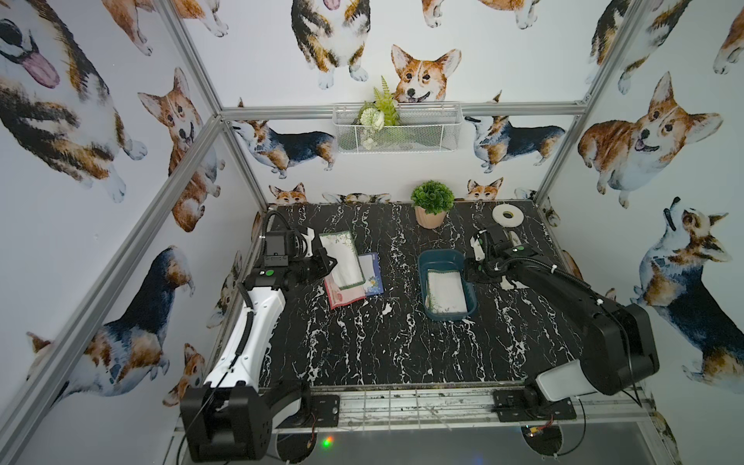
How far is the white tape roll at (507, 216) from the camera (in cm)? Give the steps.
Edges: (491, 216), (523, 216)
Actual size ≈ 13.3 cm
Size in the image = 523 − 491 = 32 px
Focal length ≈ 290 px
Depth = focal length × actual size / size in the image = 290 × 13.3 / 32 = 120.5 cm
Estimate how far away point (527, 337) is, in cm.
87.5
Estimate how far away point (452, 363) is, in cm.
83.2
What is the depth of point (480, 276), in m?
0.78
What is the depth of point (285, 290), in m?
0.56
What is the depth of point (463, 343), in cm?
86.4
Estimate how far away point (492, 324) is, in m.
0.90
